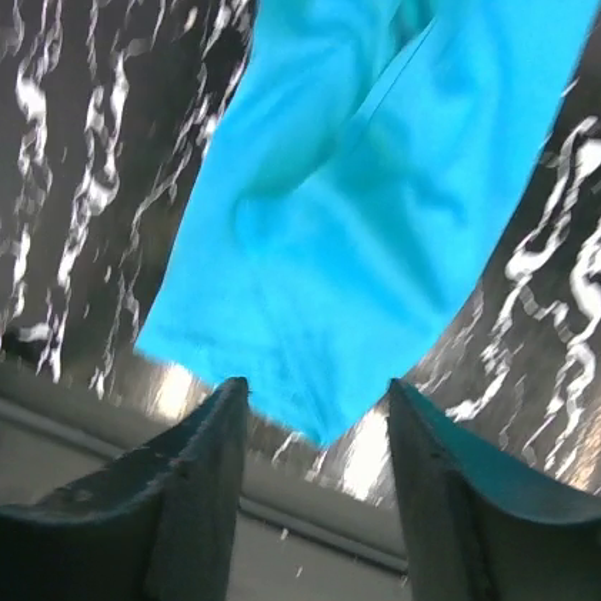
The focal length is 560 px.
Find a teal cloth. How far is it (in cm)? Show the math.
Pixel: (380, 136)
Opposite edges: (225, 113), (504, 224)
Size in the image = √((504 − 225)² + (224 − 113)²) = 300 px
Real size ≈ 18.8 cm
Distance from the camera = focal length × real size ÷ size in the image = 560 × 18.8 ÷ 300 = 35.1 cm
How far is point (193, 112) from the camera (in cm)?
36.4
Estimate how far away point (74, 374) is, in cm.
38.7
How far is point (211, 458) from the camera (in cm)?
9.7
